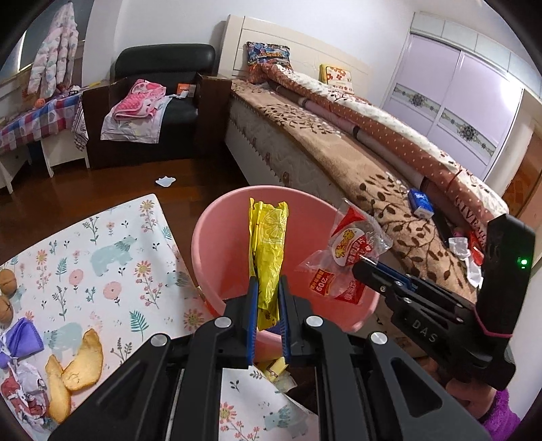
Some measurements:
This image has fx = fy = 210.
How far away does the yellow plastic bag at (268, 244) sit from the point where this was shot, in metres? 0.134 m from the camera.
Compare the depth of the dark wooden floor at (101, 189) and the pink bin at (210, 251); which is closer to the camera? That would be the pink bin.
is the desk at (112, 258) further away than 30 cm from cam no
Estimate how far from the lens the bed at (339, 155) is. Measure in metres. Close to 0.539 m.
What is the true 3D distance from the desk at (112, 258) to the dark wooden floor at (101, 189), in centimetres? Close to 106.6 cm.
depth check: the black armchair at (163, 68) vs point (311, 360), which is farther The more distant is the black armchair at (163, 68).
